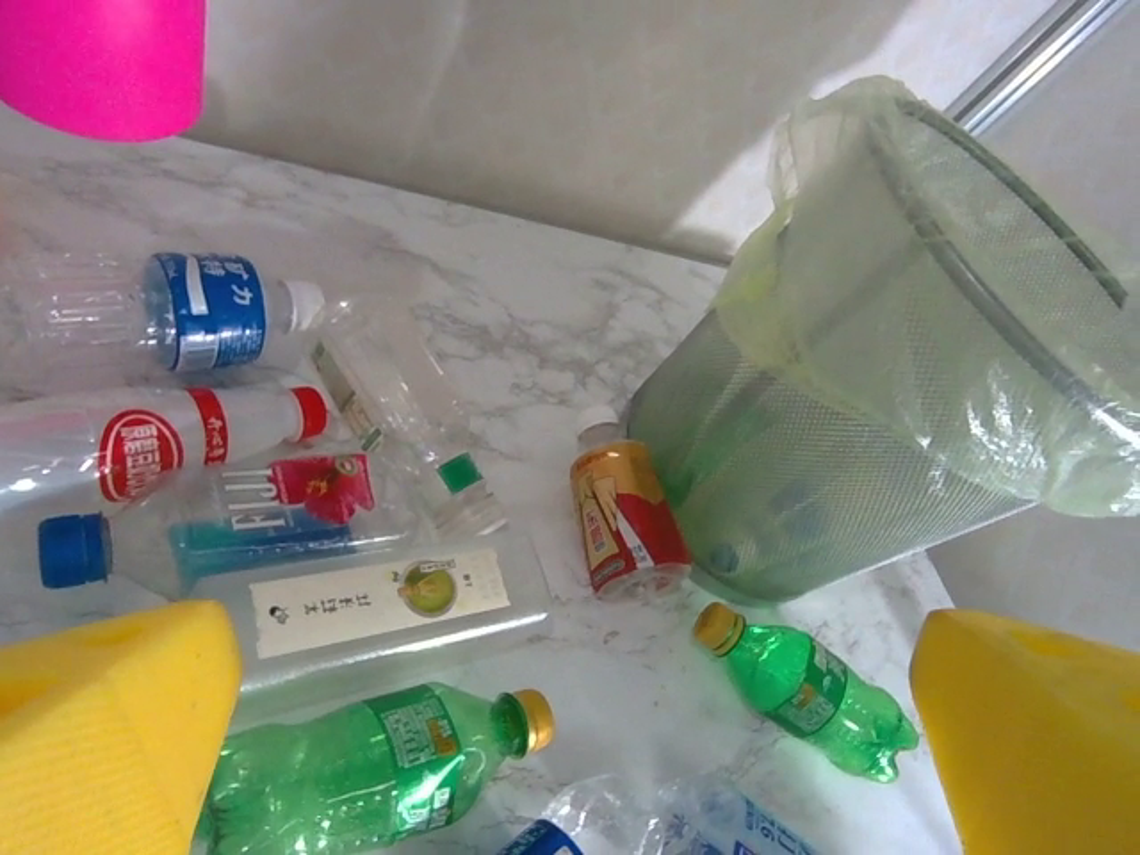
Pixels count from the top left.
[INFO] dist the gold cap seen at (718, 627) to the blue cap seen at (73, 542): 14 in.
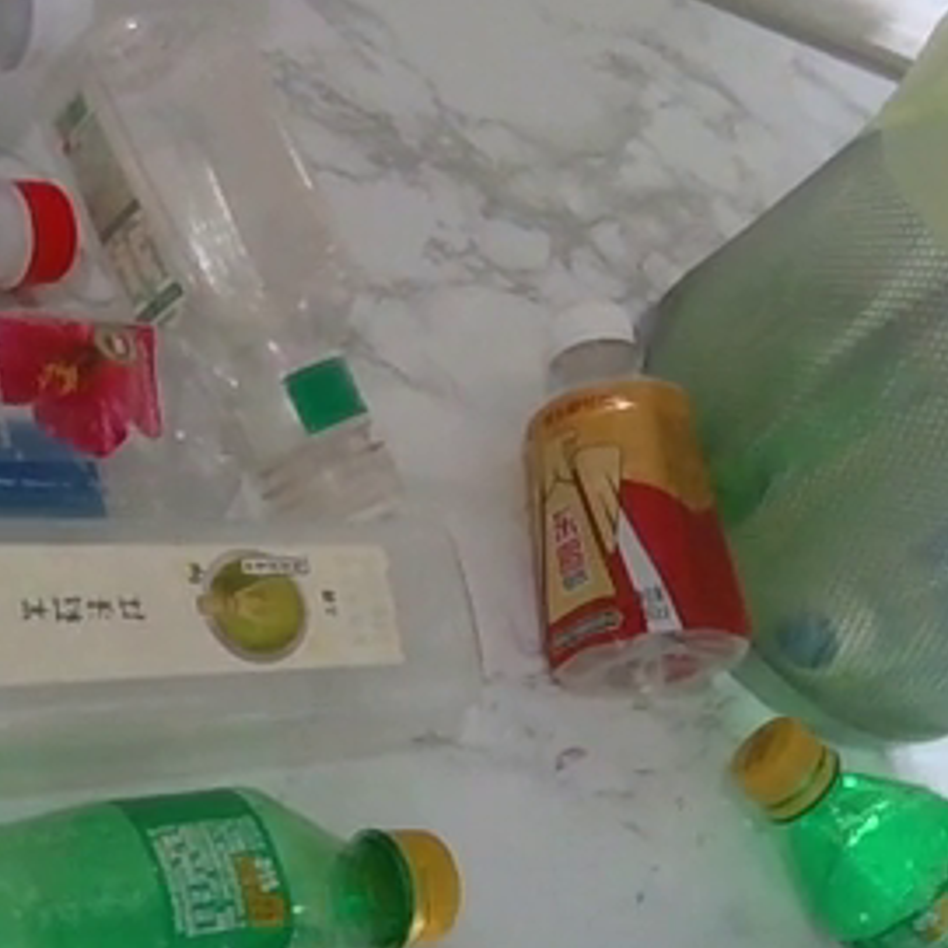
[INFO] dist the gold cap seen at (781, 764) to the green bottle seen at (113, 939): 10 in.
